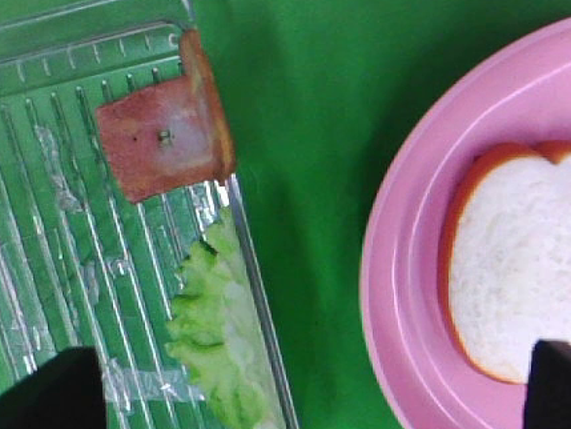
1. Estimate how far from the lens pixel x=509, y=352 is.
25.6 centimeters
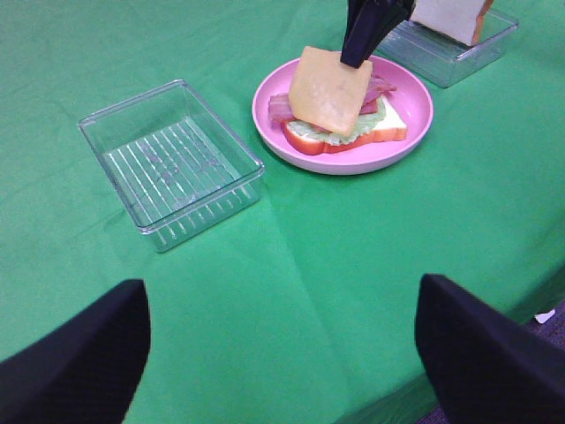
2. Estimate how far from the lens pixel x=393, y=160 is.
46.9 centimeters
